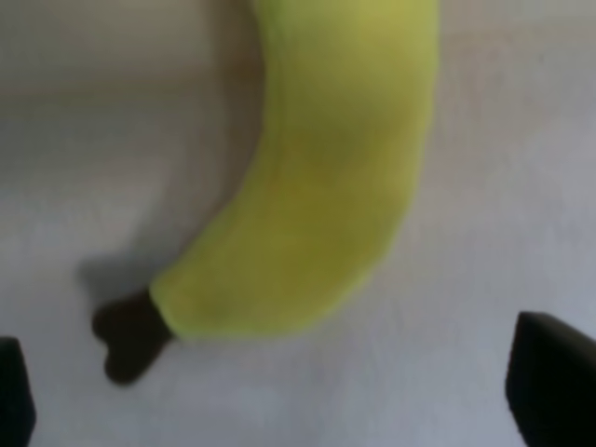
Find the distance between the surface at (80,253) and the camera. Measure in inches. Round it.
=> 7 inches
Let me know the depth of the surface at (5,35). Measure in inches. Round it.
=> 6 inches
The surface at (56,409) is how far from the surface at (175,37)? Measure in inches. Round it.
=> 5 inches
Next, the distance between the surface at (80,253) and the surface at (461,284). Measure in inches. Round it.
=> 5 inches
